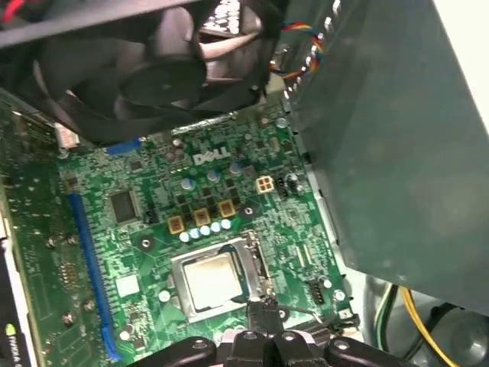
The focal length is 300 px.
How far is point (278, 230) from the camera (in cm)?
21.9
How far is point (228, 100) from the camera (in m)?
0.165
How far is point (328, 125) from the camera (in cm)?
18.6
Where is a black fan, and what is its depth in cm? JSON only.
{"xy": [124, 79], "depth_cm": 11.4}
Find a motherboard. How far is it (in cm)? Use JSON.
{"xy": [150, 237], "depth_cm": 21.1}
